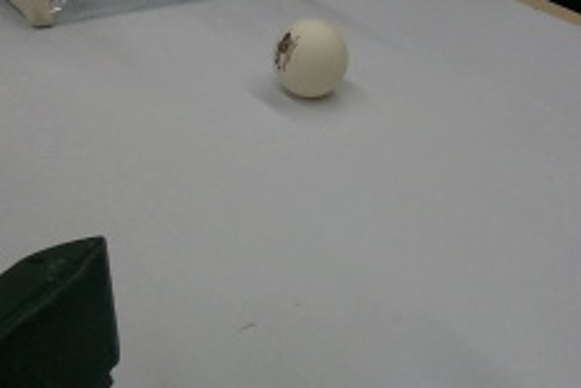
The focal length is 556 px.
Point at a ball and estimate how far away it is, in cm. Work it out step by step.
Pixel: (314, 59)
Edge pixels: (311, 19), (311, 98)
Apparent size = 98 - 19 = 79 px
Real size ≈ 3.9 cm
Depth = focal length * real size / apparent size = 556 * 3.9 / 79 = 27.4 cm
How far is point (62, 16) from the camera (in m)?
0.340
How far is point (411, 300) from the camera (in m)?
0.200
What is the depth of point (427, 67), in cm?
34.7
